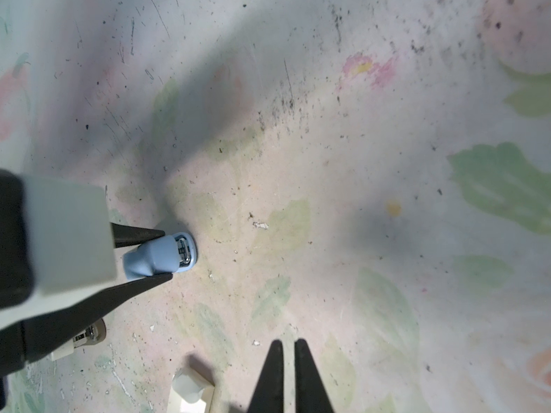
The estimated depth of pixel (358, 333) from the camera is thirteen centimetres.
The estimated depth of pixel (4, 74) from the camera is thirty-four centimetres.
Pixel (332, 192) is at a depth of fourteen centimetres.
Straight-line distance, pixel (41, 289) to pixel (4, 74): forty-four centimetres.
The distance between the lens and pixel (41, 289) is seven centimetres.
